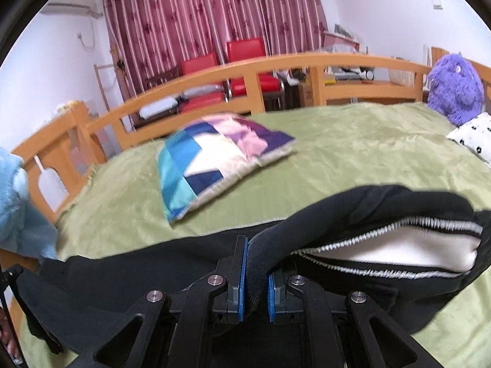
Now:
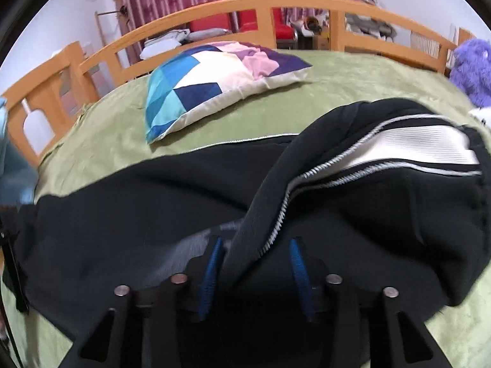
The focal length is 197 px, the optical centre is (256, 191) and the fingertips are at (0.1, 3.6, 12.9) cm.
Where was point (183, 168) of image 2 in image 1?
[207, 248]
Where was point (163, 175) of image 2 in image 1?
[191, 252]
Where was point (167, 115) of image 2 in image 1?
[182, 200]
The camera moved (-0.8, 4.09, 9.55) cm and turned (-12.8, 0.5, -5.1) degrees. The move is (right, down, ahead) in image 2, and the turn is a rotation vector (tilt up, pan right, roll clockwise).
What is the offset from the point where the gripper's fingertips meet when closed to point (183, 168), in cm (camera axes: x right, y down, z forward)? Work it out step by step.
In image 1: (207, 248)
Lens distortion: too large to triangulate
Estimated depth ≈ 20.1 cm
Right of the camera ≈ -7.8 cm
Down from the camera ≈ -2.5 cm
From the fingertips = (right, down, depth) - fingertips = (-7.8, -2.5, 20.1) - (0.1, 3.6, 12.9) = (-7.9, -6.1, 7.2) cm
Is that point where the fingertips would close? no
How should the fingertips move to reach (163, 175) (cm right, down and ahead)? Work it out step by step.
In image 1: (191, 252)
Lens distortion: too large to triangulate
Estimated depth ≈ 20.9 cm
Right of the camera ≈ -10.8 cm
Down from the camera ≈ -2.0 cm
From the fingertips = (right, down, depth) - fingertips = (-10.8, -2.0, 20.9) - (0.1, 3.6, 12.9) = (-10.9, -5.6, 8.0) cm
Is that point where the fingertips would close? no
